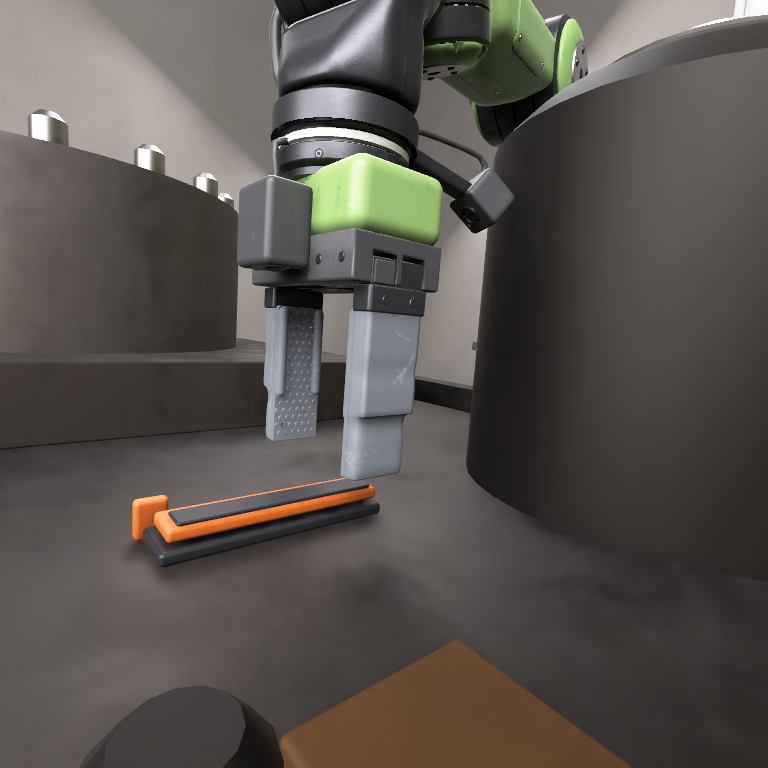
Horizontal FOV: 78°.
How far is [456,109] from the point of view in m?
2.800

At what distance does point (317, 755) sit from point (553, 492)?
0.183 m

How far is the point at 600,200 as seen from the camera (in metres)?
0.226

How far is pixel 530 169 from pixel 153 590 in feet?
0.889

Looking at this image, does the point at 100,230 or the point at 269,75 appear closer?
the point at 100,230

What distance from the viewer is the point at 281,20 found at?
9.40 inches

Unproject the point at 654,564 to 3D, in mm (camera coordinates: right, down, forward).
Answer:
(124, 82, 214)

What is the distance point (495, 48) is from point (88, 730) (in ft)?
1.228

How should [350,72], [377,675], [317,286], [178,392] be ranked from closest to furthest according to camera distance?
[377,675]
[350,72]
[317,286]
[178,392]

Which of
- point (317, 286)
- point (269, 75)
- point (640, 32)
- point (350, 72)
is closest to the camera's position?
point (350, 72)

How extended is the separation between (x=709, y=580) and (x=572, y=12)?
2848mm

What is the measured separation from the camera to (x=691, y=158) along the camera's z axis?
202mm

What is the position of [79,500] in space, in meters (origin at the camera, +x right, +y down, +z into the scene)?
(-0.157, 0.060, 0.242)

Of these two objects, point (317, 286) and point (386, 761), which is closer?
point (386, 761)

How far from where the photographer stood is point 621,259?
0.220 meters

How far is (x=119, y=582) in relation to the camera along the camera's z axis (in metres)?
0.172

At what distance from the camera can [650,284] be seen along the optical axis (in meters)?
0.214

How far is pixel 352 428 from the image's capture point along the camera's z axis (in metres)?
0.202

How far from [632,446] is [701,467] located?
2.8 cm

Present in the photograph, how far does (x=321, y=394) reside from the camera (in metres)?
0.467

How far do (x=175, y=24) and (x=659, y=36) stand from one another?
211.9cm

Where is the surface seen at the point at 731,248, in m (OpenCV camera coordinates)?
(0.146, -0.057, 0.198)

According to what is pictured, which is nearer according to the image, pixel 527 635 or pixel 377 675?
pixel 377 675
